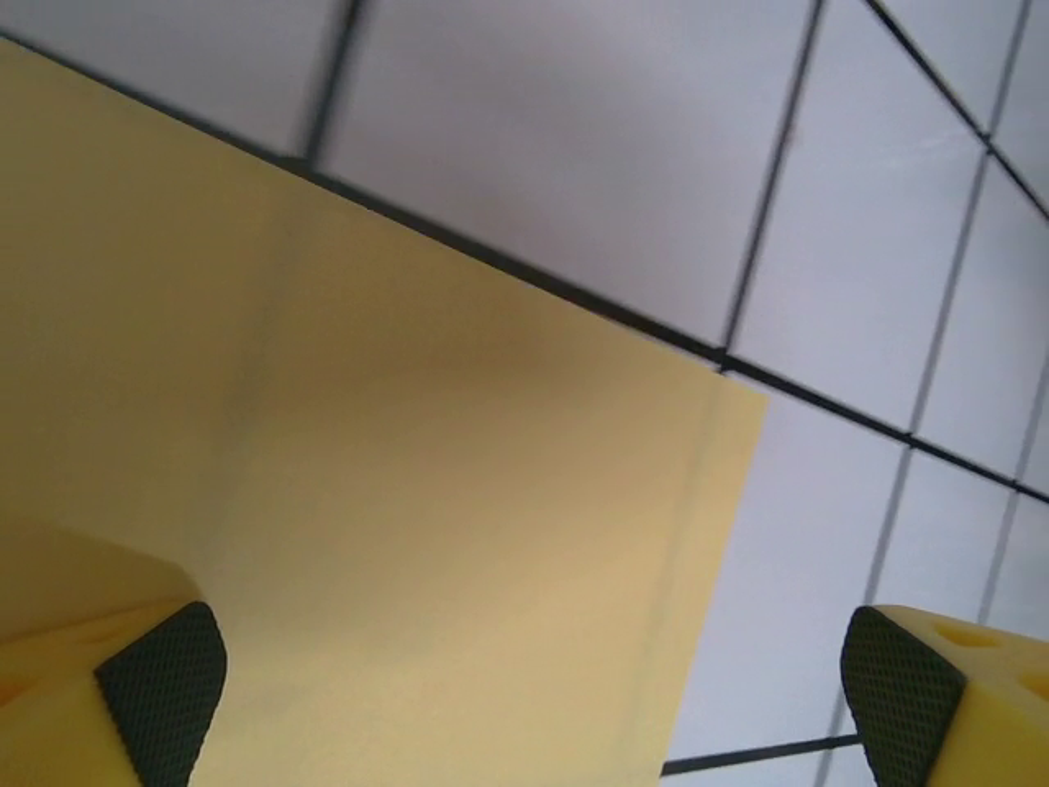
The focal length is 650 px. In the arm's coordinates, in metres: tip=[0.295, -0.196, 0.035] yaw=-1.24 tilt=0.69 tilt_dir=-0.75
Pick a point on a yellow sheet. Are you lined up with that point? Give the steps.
Yellow sheet: at (446, 495)
Spot straight below the gripper: (442, 572)
Offset right in the image ≈ 0.000 m
Offset up in the image ≈ 0.014 m
Image right, in the arm's axes = (cos(yaw), sin(yaw)) = (cos(-1.24), sin(-1.24)) = (0.325, -0.946)
Image up, in the arm's axes = (-sin(yaw), cos(yaw)) = (0.946, 0.325)
Move = offset right * image right + offset up * image up = 0.000 * (0.325, -0.946) + 0.014 * (0.946, 0.325) = (0.013, 0.005) m
Goal = tip + move = (0.295, -0.196) + (0.013, 0.005) = (0.308, -0.191) m
Distance to move = sqrt(0.013^2 + 0.005^2) = 0.014 m
Lined up (within 0.02 m)? 0.014 < 0.02, so yes
